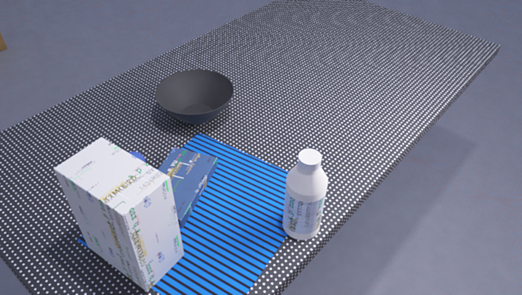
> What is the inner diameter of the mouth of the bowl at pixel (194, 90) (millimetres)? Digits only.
146
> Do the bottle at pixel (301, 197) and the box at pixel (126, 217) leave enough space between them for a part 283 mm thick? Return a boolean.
False
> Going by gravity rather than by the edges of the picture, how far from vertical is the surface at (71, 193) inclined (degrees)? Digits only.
0
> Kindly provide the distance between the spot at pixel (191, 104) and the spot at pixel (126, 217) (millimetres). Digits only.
435
